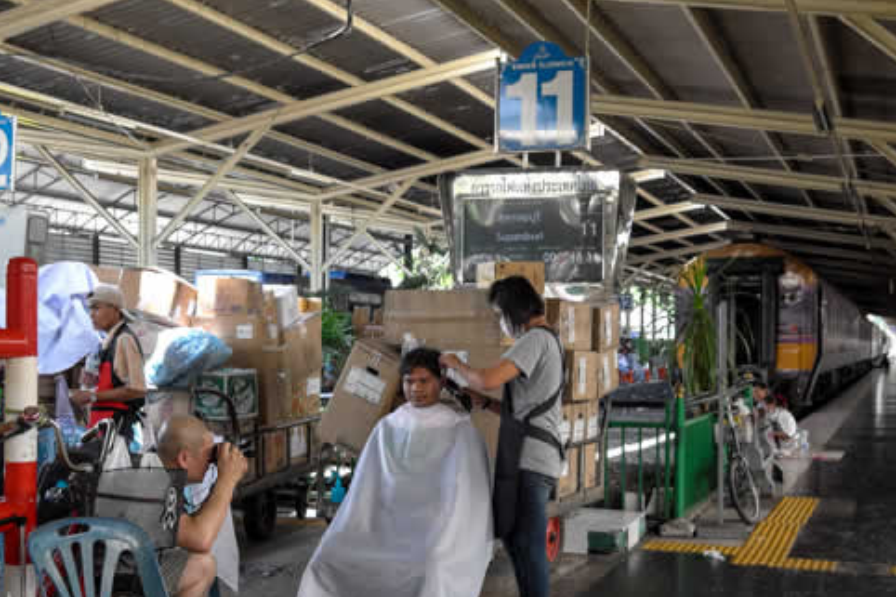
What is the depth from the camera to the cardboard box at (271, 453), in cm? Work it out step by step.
Edge pixels: (274, 426), (274, 473)
Physical size across the view ≈ 30.4 cm
Size in the image = 473 − 426 = 47 px
Focal length ≈ 930 px
Distance = focal length × physical size / size in the image = 930 × 30.4 / 47 = 601.5 cm
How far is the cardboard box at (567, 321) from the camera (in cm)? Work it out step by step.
Edge pixels: (570, 300), (570, 350)
Physical size across the view ≈ 27.2 cm
Size in the image = 350 − 300 = 50 px
Distance = focal length × physical size / size in the image = 930 × 27.2 / 50 = 505.9 cm
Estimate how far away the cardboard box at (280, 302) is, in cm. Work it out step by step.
Edge pixels: (282, 284), (283, 327)
Physical size across the view ≈ 28.0 cm
Size in the image = √((283 − 282)² + (327 − 284)²) = 43 px
Distance = focal length × physical size / size in the image = 930 × 28.0 / 43 = 605.6 cm
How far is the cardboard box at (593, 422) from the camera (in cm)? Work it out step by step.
Edge pixels: (595, 400), (591, 439)
Physical size across the view ≈ 22.8 cm
Size in the image = √((595 − 591)² + (439 − 400)²) = 39 px
Distance = focal length × physical size / size in the image = 930 × 22.8 / 39 = 543.7 cm
